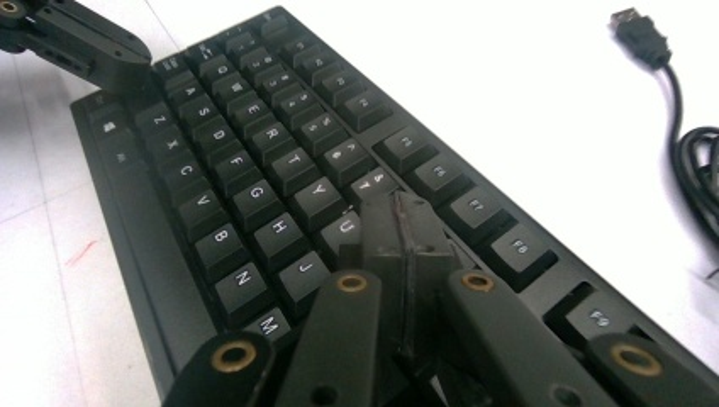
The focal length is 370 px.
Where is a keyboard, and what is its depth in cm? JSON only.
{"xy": [243, 156], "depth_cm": 14.9}
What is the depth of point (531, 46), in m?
0.205
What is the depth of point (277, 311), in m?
0.113
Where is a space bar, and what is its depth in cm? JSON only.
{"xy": [180, 316], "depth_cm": 11.7}
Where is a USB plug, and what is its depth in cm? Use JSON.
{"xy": [638, 34], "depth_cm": 19.4}
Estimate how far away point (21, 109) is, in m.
0.210
